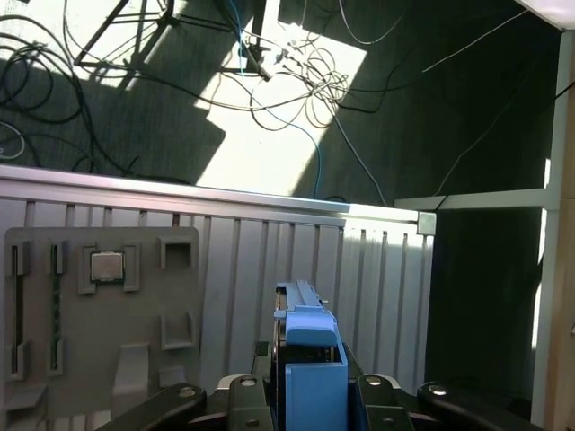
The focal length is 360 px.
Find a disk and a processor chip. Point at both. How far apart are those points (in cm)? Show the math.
Disk: pixel (310, 364), depth ≈ 11.7 cm
Processor chip: pixel (109, 267), depth ≈ 40.8 cm
Difference in the image plane ≈ 21.4 cm
Depth difference = 40.8 - 11.7 = 29.1 cm
Straight-line distance = √(difference in the image plane² + depth difference²) = √(21.4² + 29.1²) = 36.1 cm
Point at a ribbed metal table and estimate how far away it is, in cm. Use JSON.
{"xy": [269, 260], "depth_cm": 50.0}
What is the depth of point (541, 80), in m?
1.94
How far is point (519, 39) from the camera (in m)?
1.89
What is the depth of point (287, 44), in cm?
141.8
